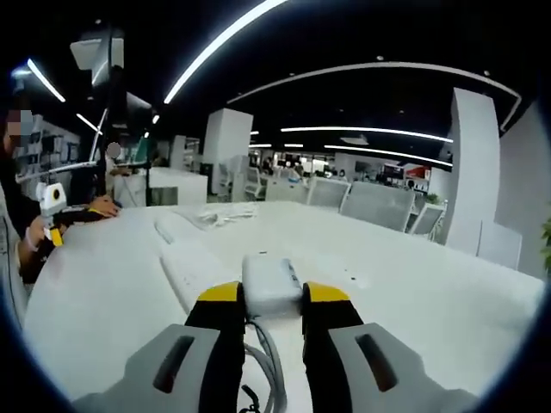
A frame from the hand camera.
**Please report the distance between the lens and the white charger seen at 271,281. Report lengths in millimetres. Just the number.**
105

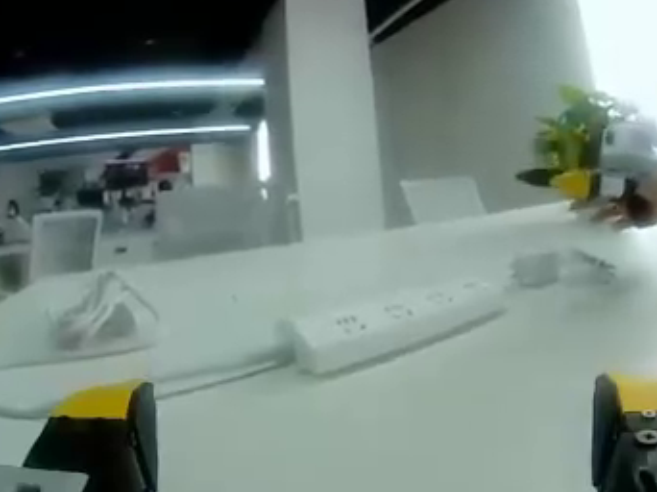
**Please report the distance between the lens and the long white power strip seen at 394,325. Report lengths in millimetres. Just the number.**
318

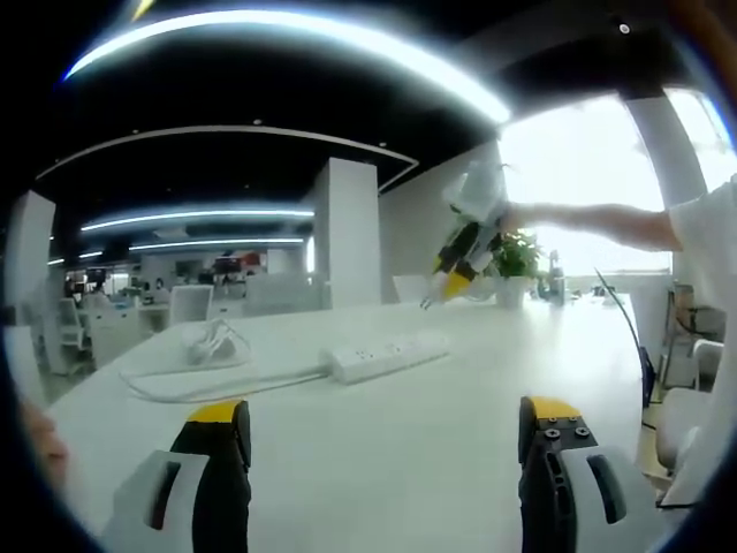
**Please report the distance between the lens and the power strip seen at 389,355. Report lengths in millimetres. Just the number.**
327

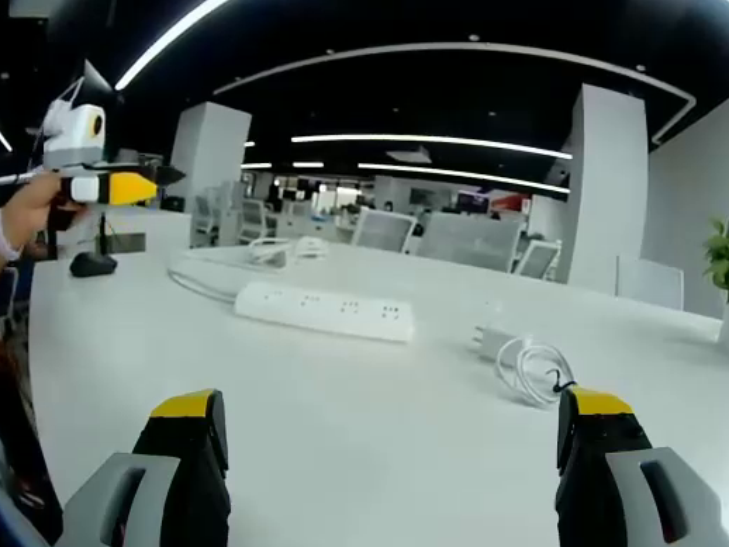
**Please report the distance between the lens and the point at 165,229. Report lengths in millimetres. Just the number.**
1809

